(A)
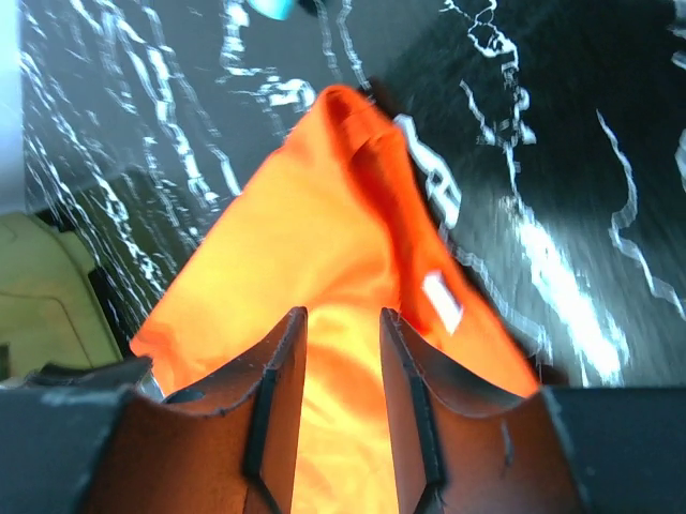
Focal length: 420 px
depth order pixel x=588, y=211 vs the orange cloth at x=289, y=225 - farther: The orange cloth at x=289, y=225.
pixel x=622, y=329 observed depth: 15.5 cm.
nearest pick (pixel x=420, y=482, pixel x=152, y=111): Pixel x=420, y=482.
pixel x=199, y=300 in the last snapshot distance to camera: 39.0 cm.
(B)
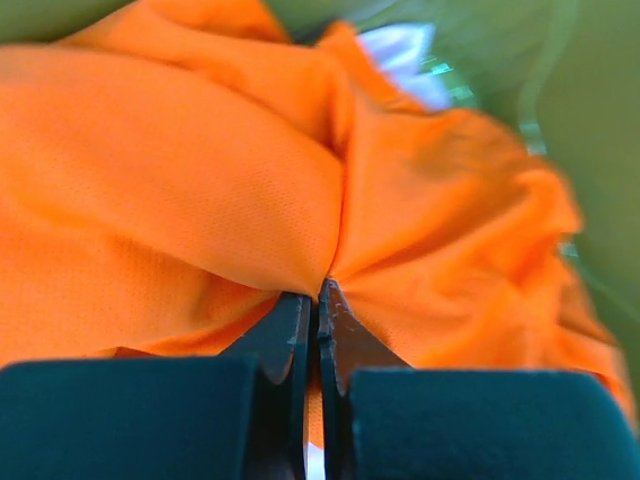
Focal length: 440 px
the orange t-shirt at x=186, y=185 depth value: 12.9 cm.
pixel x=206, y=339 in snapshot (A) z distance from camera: 42.8 cm.
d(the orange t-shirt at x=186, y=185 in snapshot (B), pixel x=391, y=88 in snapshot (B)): 15.1 cm.
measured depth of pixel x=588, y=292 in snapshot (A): 15.8 cm.
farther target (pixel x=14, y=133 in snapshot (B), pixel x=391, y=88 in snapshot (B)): Pixel x=391, y=88 in snapshot (B).
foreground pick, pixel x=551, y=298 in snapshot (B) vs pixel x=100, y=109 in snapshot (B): Pixel x=100, y=109 in snapshot (B).
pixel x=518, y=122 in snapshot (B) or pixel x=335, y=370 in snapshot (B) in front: Pixel x=335, y=370 in snapshot (B).
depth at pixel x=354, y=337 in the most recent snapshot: 9.3 cm.
